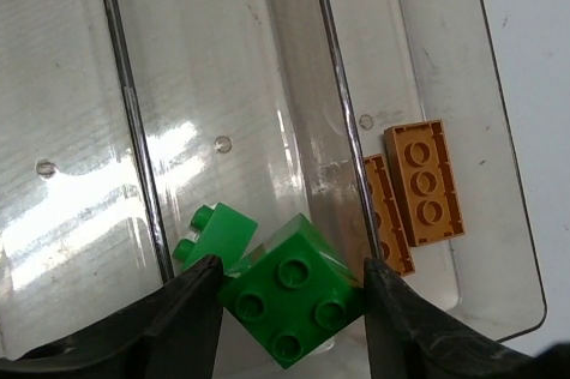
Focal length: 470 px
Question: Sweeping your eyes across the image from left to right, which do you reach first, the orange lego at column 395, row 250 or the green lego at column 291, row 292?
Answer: the green lego

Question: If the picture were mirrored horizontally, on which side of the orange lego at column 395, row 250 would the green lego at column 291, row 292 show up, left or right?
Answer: right

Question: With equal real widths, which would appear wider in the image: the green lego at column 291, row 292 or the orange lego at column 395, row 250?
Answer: the green lego

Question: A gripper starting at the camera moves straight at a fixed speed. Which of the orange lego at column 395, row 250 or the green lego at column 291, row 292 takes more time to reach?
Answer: the orange lego

